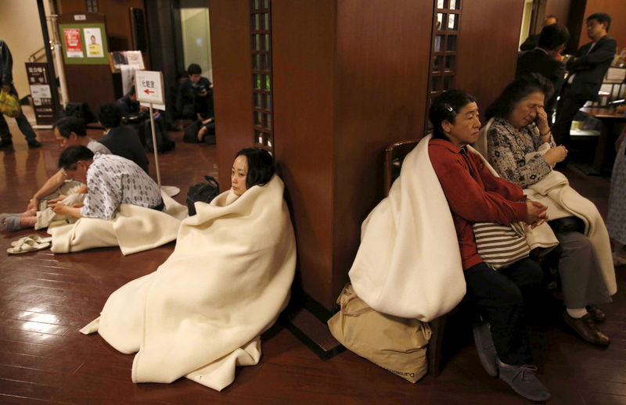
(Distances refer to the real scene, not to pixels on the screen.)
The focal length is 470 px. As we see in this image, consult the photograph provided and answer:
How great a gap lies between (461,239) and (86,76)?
843cm

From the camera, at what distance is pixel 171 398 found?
2.11 meters

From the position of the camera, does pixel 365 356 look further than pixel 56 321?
No

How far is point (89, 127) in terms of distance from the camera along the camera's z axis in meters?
8.73

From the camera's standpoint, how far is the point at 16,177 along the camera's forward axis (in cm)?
546

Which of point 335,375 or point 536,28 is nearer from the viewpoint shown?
point 335,375

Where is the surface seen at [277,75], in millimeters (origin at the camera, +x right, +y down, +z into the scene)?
(-195, -696, 2547)

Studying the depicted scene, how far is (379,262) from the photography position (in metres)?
2.16

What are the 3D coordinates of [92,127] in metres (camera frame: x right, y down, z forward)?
(-4.13, -1.42, 8.72)

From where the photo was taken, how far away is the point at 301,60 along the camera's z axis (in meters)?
2.33

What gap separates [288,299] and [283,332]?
19 centimetres

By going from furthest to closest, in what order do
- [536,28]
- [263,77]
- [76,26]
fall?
[76,26] > [536,28] > [263,77]

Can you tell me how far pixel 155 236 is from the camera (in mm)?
3686

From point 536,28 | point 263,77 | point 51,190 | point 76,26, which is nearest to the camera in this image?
point 263,77

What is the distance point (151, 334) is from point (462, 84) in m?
2.24

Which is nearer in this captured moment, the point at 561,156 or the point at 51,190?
the point at 561,156

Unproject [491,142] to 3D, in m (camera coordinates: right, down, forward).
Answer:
(0.99, -0.33, 2.59)

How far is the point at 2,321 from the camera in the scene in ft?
8.89

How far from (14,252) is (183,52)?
729cm

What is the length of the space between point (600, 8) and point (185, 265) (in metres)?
6.99

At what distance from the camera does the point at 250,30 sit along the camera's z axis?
8.77 ft

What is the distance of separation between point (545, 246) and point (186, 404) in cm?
186

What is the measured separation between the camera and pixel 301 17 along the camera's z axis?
226 cm
